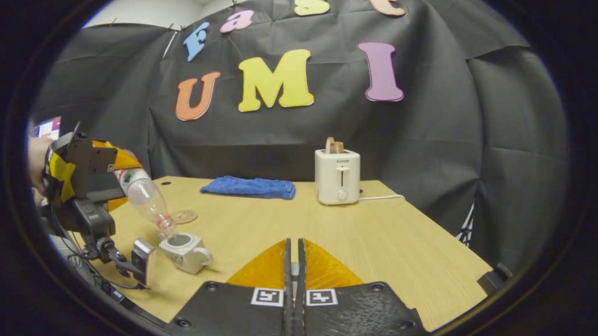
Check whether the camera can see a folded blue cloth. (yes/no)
Yes
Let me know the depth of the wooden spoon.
No wooden spoon in this image
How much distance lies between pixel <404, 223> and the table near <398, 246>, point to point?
Approximately 108 millimeters
